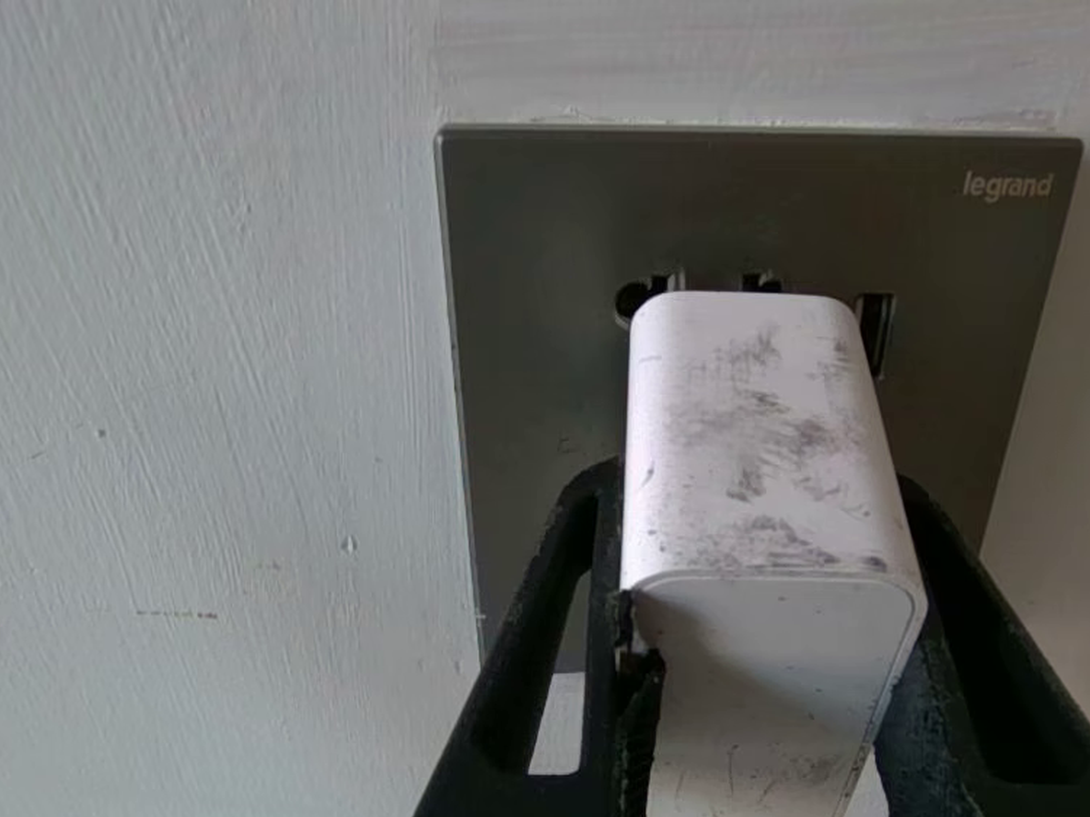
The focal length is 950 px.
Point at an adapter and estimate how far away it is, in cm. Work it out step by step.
Position in the image: (758, 542)
Opposite edges: (620, 584), (910, 535)
Apparent size = sqrt((910 - 620)^2 + (584 - 535)^2) = 294 px
True size: about 3.0 cm
Distance = focal length * true size / apparent size = 950 * 3.0 / 294 = 9.7 cm
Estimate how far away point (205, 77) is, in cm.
12.1
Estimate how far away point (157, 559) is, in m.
0.16
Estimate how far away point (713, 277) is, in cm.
13.4
